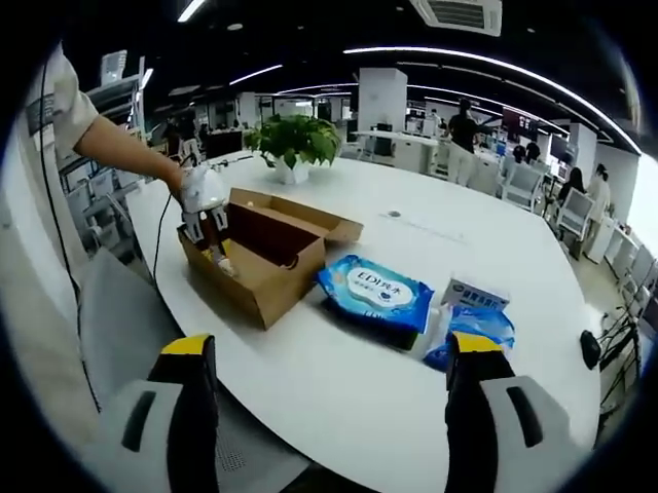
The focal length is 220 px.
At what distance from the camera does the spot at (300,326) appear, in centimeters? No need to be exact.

Its depth is about 31 cm.

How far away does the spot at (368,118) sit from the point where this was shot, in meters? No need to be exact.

Around 4.96 m.

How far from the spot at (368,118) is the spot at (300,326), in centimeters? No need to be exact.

Just about 584 cm.

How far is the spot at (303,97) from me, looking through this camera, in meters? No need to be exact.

It's roughly 5.17 m from the lens.

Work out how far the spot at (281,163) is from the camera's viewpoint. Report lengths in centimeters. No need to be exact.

I'd say 81 cm.

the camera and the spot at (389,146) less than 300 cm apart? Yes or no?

no

